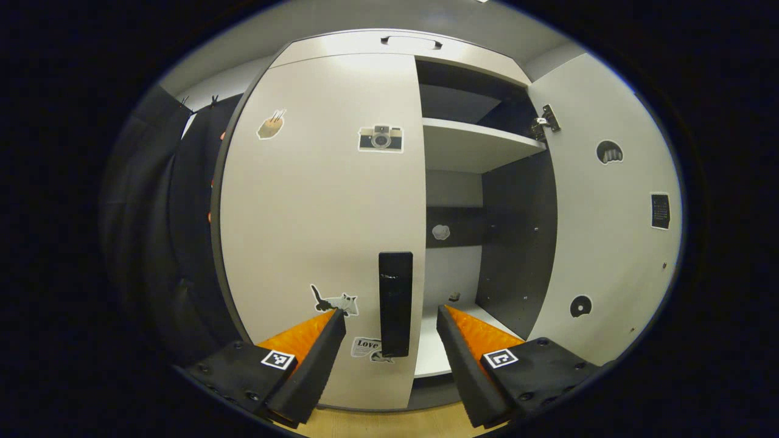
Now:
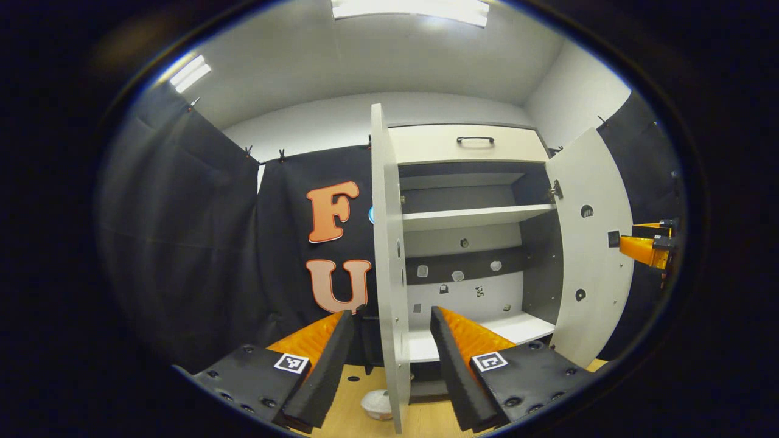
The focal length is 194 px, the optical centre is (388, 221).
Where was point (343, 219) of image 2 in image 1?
hidden
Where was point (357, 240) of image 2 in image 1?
hidden
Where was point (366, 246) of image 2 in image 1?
hidden
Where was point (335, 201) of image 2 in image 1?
hidden
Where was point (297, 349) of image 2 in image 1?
on the gripper
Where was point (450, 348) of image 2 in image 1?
on the gripper
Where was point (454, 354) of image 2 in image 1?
on the gripper
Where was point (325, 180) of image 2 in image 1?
hidden
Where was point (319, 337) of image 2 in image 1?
on the gripper
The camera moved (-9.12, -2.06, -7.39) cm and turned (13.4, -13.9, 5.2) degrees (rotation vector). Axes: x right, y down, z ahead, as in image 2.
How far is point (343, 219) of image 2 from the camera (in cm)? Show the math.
Match in image 1: hidden, so can't triangulate
Depth ≈ 43.4 cm
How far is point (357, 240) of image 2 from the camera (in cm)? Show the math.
Match in image 1: hidden, so can't triangulate
Depth ≈ 42.6 cm
